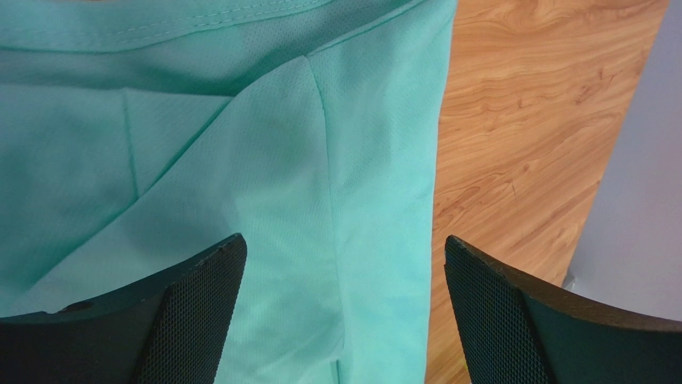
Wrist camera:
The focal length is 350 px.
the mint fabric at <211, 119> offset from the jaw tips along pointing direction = 3 centimeters
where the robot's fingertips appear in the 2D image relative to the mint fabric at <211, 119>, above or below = Below
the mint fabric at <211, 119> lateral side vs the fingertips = Left
